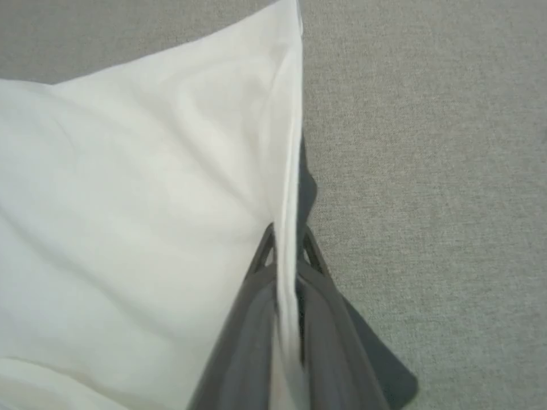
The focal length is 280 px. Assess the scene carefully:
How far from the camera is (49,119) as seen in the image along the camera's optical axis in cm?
16.9

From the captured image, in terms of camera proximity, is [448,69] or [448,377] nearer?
[448,377]

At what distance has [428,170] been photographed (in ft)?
0.481

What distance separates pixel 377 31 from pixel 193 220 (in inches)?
6.58

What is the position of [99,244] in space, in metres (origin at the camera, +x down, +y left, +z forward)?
(0.021, 0.094, 0.153)

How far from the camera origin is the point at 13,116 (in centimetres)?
17.1

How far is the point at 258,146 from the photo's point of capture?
0.154 m

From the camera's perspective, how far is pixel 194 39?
182 millimetres

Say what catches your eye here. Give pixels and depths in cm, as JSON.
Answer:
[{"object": "garment", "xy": [83, 227], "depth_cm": 15.4}]

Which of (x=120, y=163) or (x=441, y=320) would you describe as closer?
(x=441, y=320)

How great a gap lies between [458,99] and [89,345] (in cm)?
24.4

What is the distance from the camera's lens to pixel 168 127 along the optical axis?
16.3 cm

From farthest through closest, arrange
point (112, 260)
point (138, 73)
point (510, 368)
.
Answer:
point (138, 73) > point (112, 260) > point (510, 368)

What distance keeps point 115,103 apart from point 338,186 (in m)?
0.141

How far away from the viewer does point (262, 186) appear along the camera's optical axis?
148mm

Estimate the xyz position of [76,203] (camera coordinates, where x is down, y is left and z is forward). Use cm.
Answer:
(-0.1, 11.1, 15.7)

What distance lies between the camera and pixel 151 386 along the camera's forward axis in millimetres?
132

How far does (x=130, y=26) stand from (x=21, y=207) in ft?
0.449
